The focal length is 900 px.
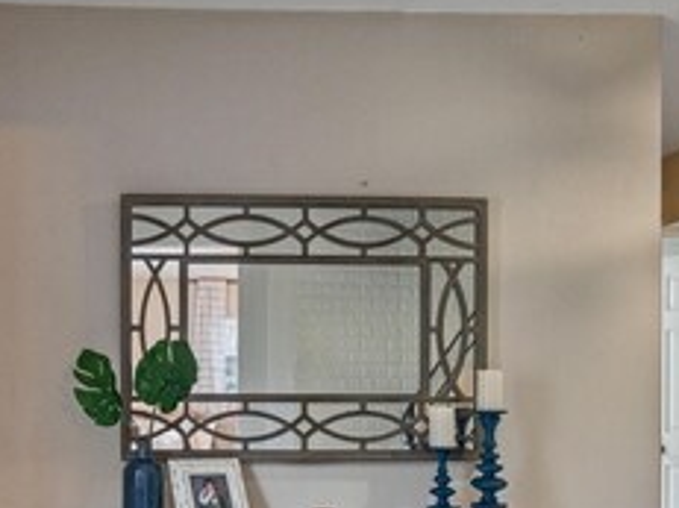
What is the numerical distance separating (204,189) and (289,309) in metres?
0.47

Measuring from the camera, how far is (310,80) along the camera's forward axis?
302 centimetres

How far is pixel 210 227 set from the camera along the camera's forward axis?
112 inches

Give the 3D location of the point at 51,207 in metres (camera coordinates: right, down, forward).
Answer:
(-0.91, -0.15, 2.79)

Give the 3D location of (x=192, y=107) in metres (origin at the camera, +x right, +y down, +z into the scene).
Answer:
(-0.48, -0.46, 2.93)

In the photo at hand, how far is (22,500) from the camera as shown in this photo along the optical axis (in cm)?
263

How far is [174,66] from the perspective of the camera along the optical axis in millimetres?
2946

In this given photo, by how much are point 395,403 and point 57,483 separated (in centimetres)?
110

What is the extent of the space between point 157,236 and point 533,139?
49.2 inches

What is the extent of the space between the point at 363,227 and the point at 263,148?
406 mm

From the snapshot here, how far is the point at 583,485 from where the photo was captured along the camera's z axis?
9.78 ft

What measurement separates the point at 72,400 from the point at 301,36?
1372mm

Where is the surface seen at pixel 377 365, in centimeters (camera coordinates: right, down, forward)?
(11, 36, 288)

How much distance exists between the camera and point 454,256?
2.99m

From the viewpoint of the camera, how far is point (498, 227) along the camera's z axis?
10.0 ft

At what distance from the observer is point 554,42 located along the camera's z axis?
3188 millimetres

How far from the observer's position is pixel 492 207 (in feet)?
10.1

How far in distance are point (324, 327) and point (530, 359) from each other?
0.68 m
